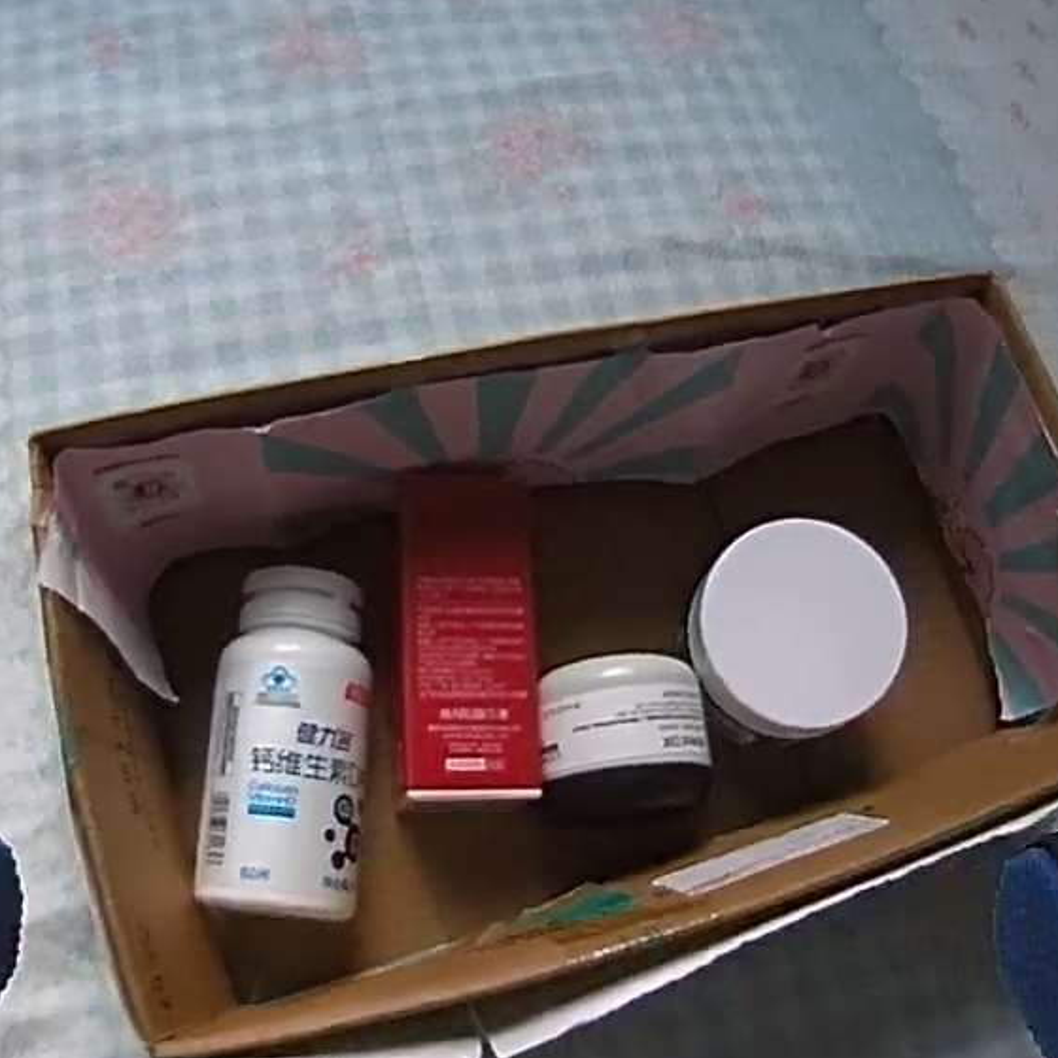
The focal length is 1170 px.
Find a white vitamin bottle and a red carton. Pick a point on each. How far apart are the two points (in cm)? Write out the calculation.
White vitamin bottle: at (291, 743), depth ≈ 32.9 cm
Red carton: at (465, 660), depth ≈ 35.5 cm
Gap across the image ≈ 5.4 cm
Depth gap = 35.5 - 32.9 = 2.6 cm
Straight-line distance = sqrt(gap across the image^2 + depth gap^2) = sqrt(5.4^2 + 2.6^2) = 6.0 cm
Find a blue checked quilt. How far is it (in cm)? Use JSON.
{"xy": [512, 10], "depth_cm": 50.6}
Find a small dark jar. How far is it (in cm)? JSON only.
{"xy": [624, 732], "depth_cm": 34.1}
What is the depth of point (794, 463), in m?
0.435
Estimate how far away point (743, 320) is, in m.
0.350
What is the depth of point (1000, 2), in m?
0.559
